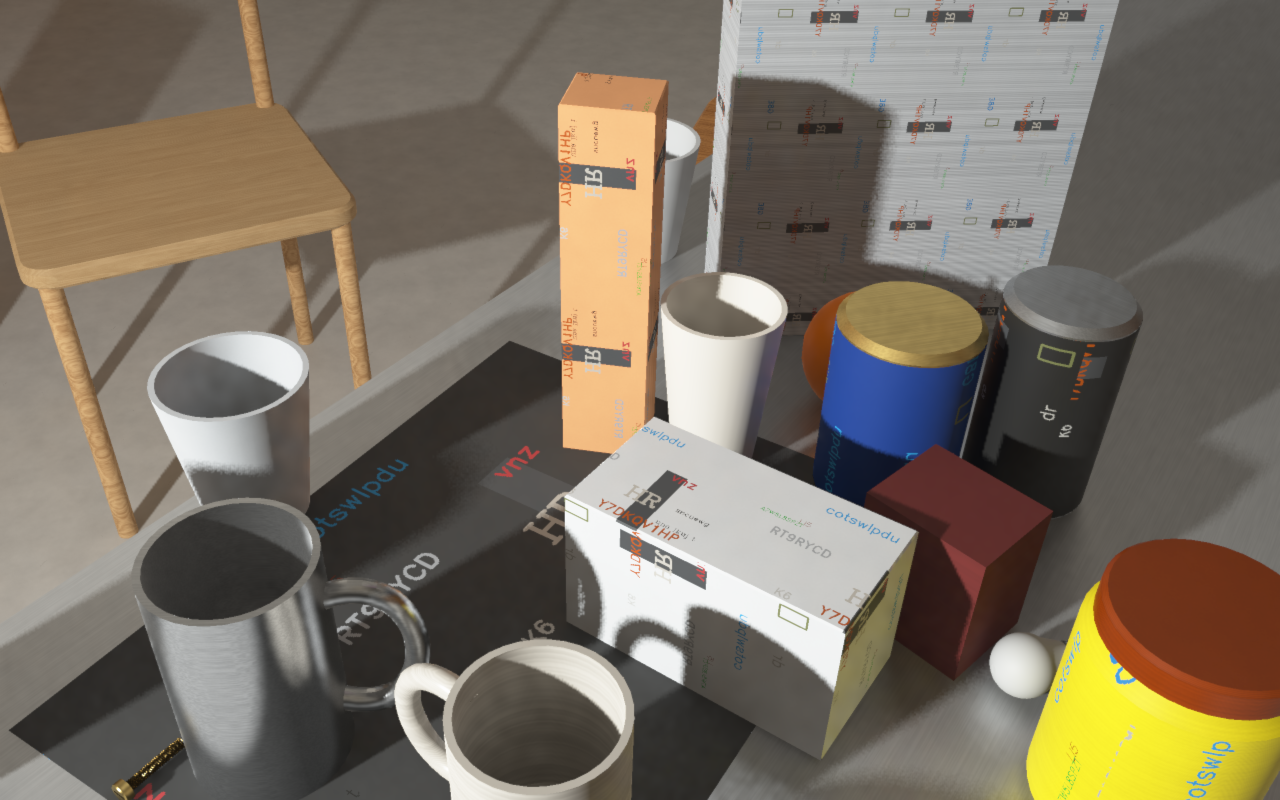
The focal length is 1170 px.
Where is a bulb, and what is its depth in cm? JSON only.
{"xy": [1026, 664], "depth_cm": 51.0}
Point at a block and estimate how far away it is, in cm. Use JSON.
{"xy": [960, 556], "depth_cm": 49.9}
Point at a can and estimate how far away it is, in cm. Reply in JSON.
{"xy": [1052, 381], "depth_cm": 56.5}
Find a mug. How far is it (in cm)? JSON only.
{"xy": [526, 724], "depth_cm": 45.6}
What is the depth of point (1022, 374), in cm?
57.3
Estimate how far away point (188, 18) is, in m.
3.51
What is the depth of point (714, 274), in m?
0.63
